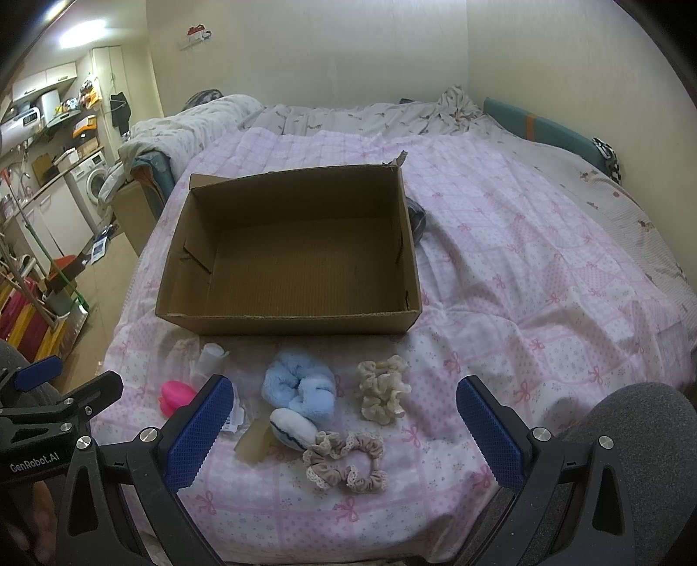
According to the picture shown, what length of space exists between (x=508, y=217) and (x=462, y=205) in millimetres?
98

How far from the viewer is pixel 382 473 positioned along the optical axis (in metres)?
0.194

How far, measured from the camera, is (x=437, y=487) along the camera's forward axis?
0.185 m

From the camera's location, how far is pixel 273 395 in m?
0.227

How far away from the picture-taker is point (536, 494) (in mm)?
39

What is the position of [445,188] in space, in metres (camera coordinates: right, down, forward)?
(0.220, -0.252, 0.533)

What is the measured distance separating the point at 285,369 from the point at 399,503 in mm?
164

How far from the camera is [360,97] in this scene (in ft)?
4.426

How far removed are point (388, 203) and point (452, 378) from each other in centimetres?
23.7

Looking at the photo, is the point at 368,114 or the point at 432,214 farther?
the point at 368,114

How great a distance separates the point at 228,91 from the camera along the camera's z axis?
1179 millimetres

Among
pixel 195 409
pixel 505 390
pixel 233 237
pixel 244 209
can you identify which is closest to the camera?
pixel 195 409

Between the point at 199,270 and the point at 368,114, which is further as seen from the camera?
the point at 368,114

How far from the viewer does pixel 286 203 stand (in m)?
0.346

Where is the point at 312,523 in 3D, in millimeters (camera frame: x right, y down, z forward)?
(-29, 187, 167)

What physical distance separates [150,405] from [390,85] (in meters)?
1.900

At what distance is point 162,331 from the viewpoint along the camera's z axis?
12.17 inches

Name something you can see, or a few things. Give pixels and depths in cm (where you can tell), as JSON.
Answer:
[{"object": "pink rubber duck", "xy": [174, 394], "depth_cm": 22.9}, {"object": "beige lace scrunchie", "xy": [346, 461]}, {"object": "blue fluffy scrunchie", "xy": [301, 385], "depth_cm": 22.4}, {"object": "empty cardboard box", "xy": [287, 265], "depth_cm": 36.2}, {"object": "cream scrunchie", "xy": [382, 394], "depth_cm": 23.3}]
